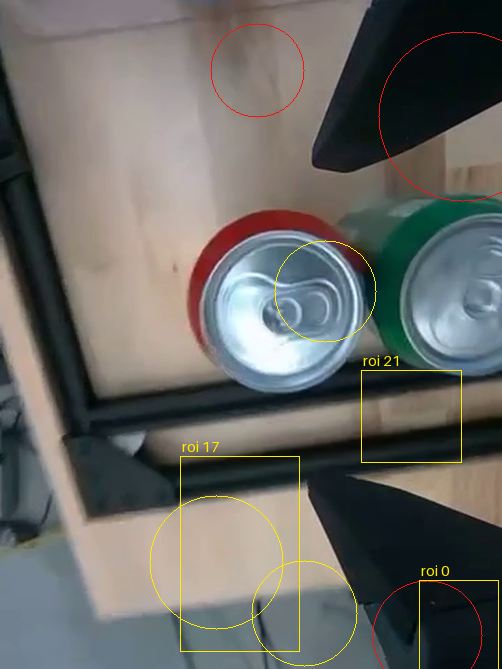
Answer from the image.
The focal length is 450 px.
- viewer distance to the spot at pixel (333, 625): 1369 mm.
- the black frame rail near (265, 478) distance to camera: 290 mm.
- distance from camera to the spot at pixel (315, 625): 1368 mm.
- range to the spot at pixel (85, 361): 285 mm.
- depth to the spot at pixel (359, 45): 83 mm.
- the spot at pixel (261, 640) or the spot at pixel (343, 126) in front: The spot at pixel (343, 126).
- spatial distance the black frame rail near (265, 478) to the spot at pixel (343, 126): 241 mm.
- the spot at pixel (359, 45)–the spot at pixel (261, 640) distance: 1670 mm.
